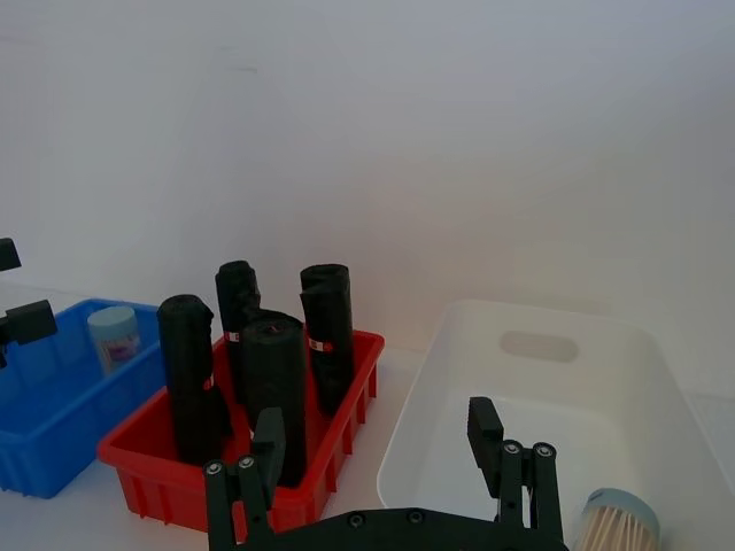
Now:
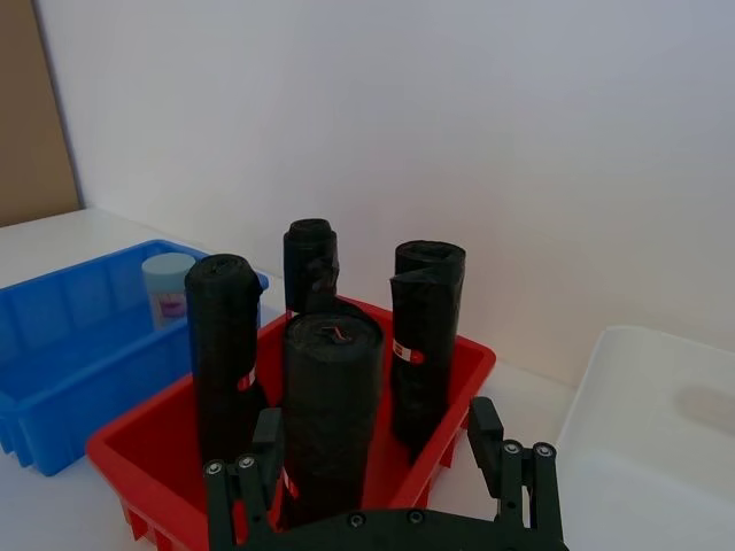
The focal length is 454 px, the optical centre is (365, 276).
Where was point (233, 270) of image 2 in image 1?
[191, 304]
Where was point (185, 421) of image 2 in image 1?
[162, 427]
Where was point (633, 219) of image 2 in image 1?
[458, 230]
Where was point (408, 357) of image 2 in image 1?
[321, 348]
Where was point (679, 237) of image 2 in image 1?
[487, 237]
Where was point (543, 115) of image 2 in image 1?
[388, 166]
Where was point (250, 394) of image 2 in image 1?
[213, 392]
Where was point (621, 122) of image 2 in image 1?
[438, 167]
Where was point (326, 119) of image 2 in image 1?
[227, 181]
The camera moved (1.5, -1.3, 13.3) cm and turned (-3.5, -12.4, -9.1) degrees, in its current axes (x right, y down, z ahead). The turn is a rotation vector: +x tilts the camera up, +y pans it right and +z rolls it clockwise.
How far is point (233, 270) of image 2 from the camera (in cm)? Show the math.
Same point in image 1: (191, 304)
Lens distortion: small
Without the rotation = (191, 304) rotated by (3.5, 12.4, 9.1) degrees = (296, 257)
Parallax in x = 296 - 233 = 63 px
Pixels from centre = 296 - 365 = -69 px
Depth = (focal length * move right - pixels from centre * move ahead) / parallax = (454 * 1.5 - (-69) * 13.3) / 63 = (681 - (-917.7)) / 63 = 1598.7 / 63 = 25.4 cm
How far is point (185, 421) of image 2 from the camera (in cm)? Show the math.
Same point in image 1: (162, 427)
Lens distortion: small
Without the rotation = (162, 427) rotated by (3.5, 12.4, 9.1) degrees = (256, 364)
Parallax in x = 256 - 185 = 71 px
Pixels from centre = 256 - 365 = -109 px
Depth = (focal length * move right - pixels from centre * move ahead) / parallax = (454 * 1.5 - (-109) * 13.3) / 71 = (681 - (-1449.7)) / 71 = 2130.7 / 71 = 30.0 cm
